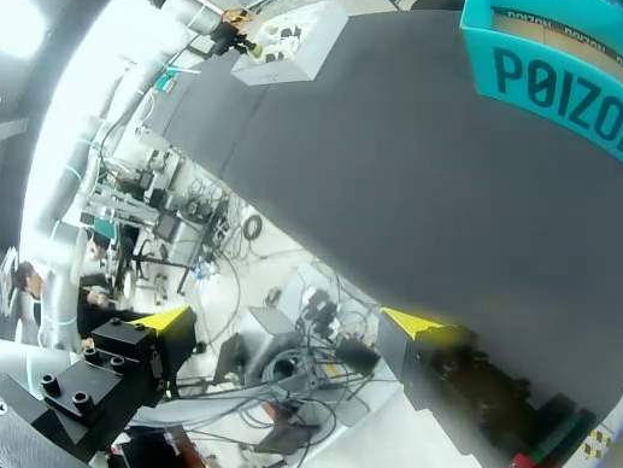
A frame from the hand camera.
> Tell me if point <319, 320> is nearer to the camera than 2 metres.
yes
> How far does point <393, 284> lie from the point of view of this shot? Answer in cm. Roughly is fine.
Point <393, 284> sits about 40 centimetres away.
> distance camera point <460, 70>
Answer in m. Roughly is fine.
It's roughly 0.37 metres from the lens.
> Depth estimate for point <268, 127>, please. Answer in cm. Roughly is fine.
Around 71 centimetres.
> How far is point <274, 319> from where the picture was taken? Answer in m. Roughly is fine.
Depth: 1.26 metres.
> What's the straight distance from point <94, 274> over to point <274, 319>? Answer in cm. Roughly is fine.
It's about 418 centimetres.
